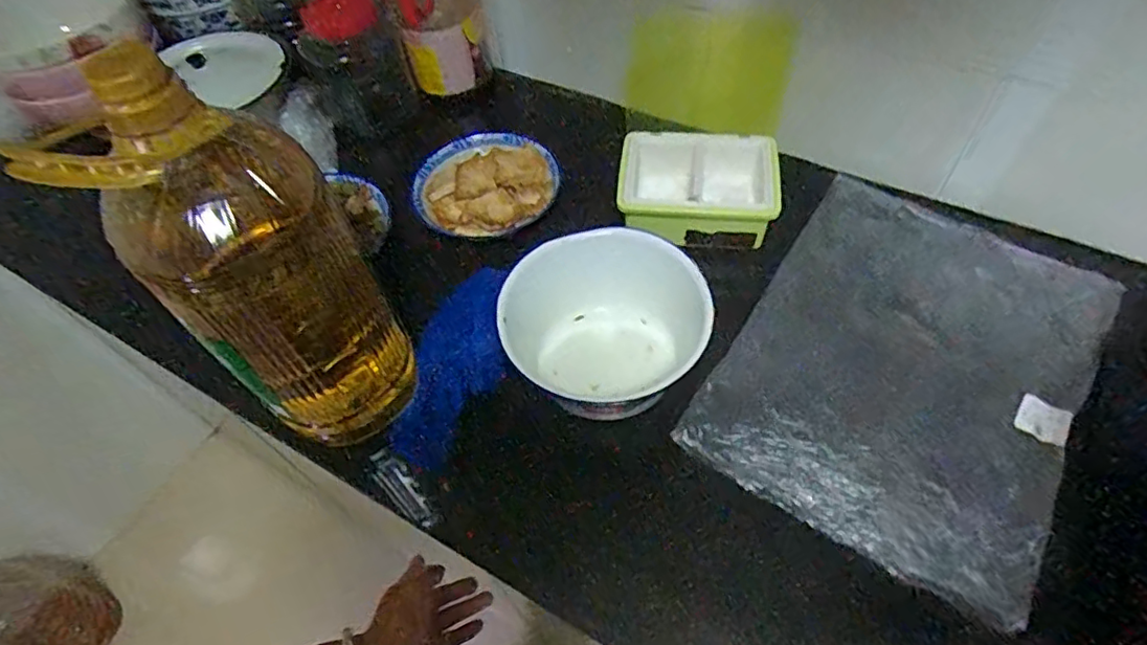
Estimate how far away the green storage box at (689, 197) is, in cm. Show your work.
Edges: (616, 191), (782, 191)
Actual size: about 18.0 cm
Size in the image = 782 - 616 = 166 px
Focal length: about 630 px
Distance = focal length * actual size / size in the image = 630 * 18.0 / 166 = 68.3 cm
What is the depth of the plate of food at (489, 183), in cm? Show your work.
Edges: (412, 185), (561, 185)
Actual size: about 17.3 cm
Size in the image = 561 - 412 = 149 px
Distance = focal length * actual size / size in the image = 630 * 17.3 / 149 = 73.1 cm
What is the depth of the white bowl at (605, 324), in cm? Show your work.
Edges: (496, 324), (714, 324)
Actual size: about 20.2 cm
Size in the image = 714 - 496 = 218 px
Distance = focal length * actual size / size in the image = 630 * 20.2 / 218 = 58.4 cm
